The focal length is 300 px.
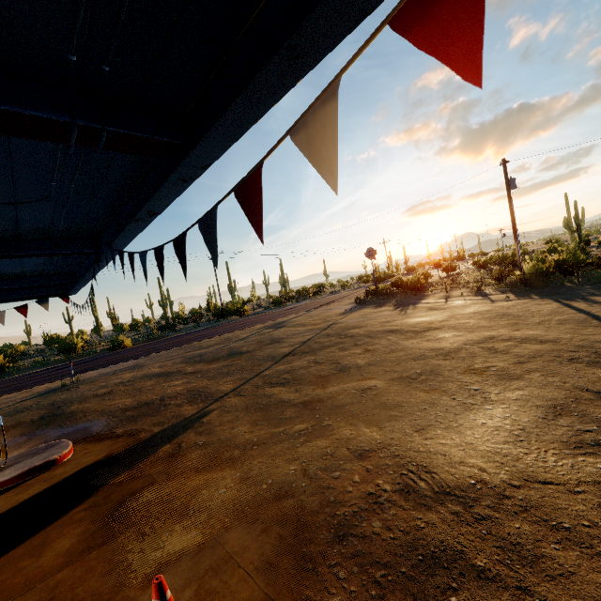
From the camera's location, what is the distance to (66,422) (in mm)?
9438

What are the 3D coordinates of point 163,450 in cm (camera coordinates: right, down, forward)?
(-297, 325, 653)

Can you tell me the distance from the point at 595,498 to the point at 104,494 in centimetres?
703

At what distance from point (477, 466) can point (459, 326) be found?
29.5 feet

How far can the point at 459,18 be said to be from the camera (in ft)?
2.53

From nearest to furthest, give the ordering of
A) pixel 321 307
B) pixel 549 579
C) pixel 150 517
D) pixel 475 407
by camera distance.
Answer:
pixel 549 579, pixel 150 517, pixel 475 407, pixel 321 307

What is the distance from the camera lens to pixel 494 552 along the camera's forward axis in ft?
9.64

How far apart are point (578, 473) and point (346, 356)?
742 centimetres

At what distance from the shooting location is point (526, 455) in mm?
4230

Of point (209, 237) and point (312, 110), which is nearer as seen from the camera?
point (312, 110)

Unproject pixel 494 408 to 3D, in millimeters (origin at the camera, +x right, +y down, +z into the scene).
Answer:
(3640, 2036, 5641)

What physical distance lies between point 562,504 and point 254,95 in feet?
16.2

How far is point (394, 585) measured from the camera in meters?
2.84

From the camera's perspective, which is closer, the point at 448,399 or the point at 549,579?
the point at 549,579

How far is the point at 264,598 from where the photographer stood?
2918 millimetres

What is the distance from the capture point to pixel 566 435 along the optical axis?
4480mm

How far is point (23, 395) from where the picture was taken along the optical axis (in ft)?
44.4

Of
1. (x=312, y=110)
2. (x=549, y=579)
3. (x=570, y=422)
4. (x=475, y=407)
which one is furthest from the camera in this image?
(x=475, y=407)

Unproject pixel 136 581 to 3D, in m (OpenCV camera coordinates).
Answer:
(-1.87, 3.21, 3.43)

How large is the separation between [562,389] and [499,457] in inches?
108

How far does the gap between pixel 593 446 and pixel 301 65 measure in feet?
19.1

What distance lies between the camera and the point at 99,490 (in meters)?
5.39

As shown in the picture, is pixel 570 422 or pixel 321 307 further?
pixel 321 307
